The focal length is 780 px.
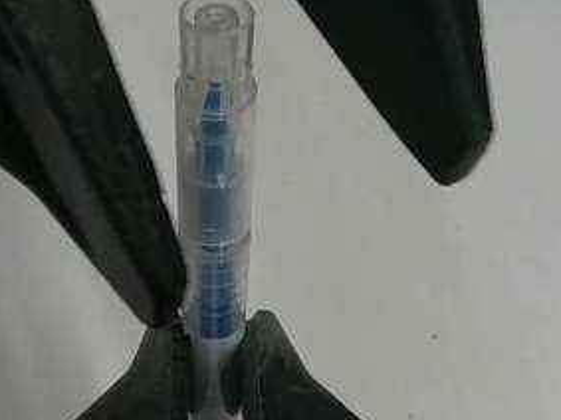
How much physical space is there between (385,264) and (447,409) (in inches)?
3.07

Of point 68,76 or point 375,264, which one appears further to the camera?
point 375,264

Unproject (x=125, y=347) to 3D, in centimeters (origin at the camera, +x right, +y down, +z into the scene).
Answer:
(-7.4, 6.6, 36.7)

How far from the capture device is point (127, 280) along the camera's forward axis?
0.099 metres

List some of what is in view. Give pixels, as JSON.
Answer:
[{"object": "clear pen", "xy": [217, 185]}]

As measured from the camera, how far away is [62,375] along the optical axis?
35.6 centimetres

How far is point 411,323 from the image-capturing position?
398 millimetres

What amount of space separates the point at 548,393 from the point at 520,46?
21.7cm

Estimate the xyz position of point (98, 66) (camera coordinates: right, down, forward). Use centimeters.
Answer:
(-2.1, -1.6, 8.7)

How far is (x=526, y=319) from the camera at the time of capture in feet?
1.346

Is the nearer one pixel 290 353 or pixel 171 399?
pixel 171 399

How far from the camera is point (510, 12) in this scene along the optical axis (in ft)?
1.656

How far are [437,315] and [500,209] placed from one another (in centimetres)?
7.7

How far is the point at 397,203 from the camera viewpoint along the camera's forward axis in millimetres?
428

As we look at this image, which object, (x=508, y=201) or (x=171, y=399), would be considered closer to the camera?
(x=171, y=399)

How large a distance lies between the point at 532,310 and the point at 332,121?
0.147 metres

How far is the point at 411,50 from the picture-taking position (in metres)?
0.116

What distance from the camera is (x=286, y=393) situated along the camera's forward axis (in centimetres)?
10.1
